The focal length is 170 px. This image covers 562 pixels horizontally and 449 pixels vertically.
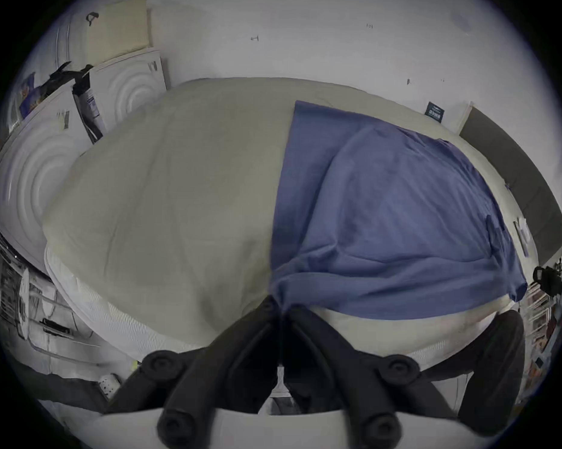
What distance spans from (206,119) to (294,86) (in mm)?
477

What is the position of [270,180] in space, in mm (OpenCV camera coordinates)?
(-14, -55, 209)

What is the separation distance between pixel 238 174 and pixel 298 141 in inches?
4.61

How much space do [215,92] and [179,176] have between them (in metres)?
0.51

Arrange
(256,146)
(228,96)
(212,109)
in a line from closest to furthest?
1. (256,146)
2. (212,109)
3. (228,96)

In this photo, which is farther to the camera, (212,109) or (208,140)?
(212,109)

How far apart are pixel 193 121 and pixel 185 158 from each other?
0.545 ft

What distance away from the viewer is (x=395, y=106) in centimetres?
63.5

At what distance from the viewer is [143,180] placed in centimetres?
20.3

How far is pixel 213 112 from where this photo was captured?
33.8 centimetres

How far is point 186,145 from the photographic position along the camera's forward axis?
0.25 meters

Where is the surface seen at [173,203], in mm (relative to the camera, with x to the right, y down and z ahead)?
(-132, -26, 182)

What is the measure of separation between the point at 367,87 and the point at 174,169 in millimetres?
1163

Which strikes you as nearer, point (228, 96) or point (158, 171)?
point (158, 171)

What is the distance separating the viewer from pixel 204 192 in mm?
193

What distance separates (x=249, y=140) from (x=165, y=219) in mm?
176

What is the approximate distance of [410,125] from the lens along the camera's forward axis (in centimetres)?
43.9

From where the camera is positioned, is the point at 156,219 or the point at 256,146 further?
the point at 256,146

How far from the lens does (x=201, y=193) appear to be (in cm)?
19.2

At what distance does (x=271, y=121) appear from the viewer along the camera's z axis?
30.1 cm

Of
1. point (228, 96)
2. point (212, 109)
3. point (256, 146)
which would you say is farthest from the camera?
point (228, 96)

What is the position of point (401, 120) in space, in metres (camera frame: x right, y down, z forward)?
(0.445, -0.385, 0.451)

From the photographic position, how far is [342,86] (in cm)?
72.8
